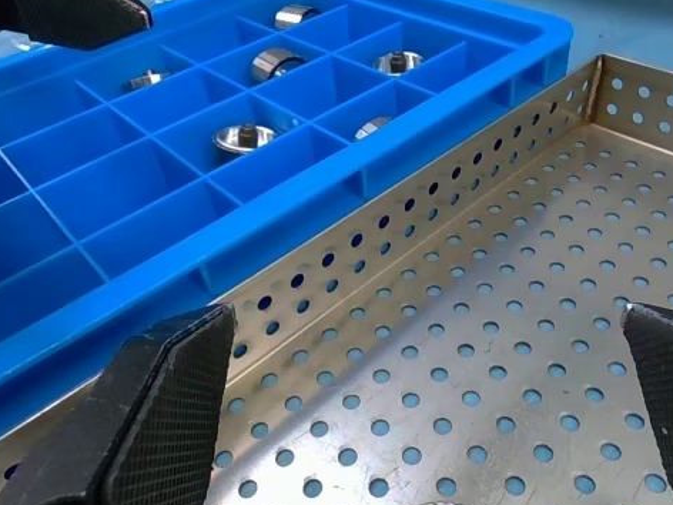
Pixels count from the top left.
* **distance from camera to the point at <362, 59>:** 327 millimetres
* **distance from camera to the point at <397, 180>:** 225 millimetres
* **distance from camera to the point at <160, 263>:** 172 millimetres
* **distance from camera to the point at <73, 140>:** 294 millimetres
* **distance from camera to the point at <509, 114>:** 249 millimetres
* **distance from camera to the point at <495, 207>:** 265 millimetres
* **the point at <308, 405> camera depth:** 197 millimetres
